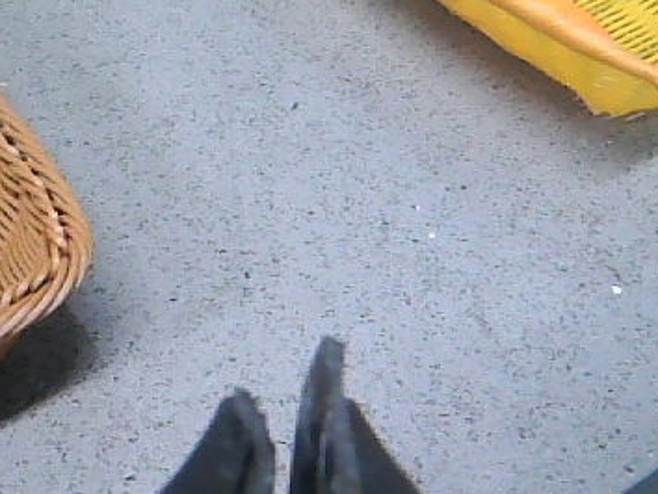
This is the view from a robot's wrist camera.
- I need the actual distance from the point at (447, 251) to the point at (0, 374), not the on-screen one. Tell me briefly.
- Roughly 19.1 centimeters.
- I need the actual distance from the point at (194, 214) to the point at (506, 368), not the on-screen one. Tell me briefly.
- Roughly 15.4 centimeters.
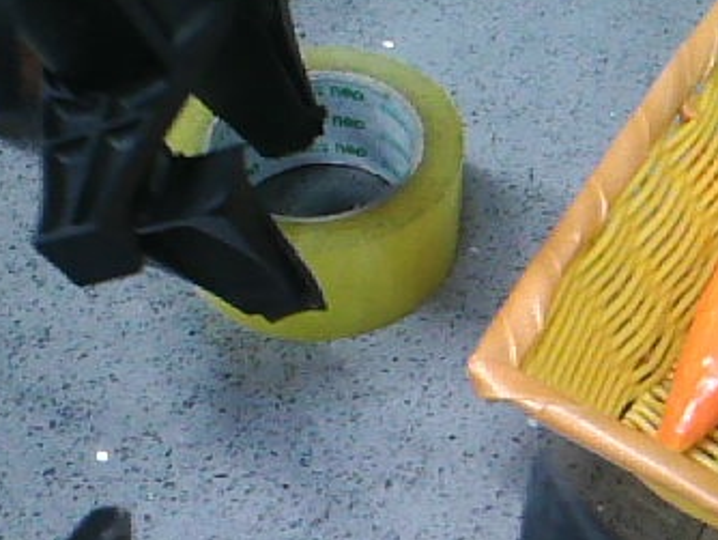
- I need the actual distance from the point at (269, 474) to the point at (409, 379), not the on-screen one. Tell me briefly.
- Roughly 6.0 centimeters.
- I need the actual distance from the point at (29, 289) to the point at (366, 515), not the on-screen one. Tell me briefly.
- Roughly 16.3 centimeters.
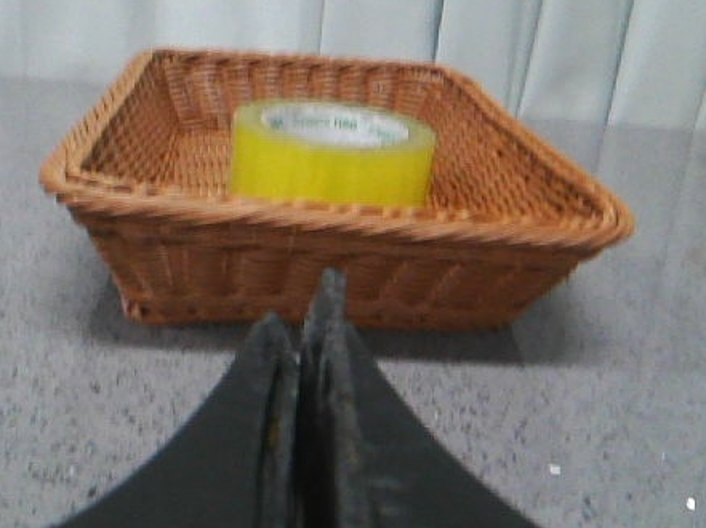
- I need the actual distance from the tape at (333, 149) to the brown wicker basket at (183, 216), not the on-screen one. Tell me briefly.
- Roughly 11.4 centimeters.
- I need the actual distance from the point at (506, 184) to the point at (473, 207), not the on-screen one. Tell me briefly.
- Roughly 2.7 centimeters.
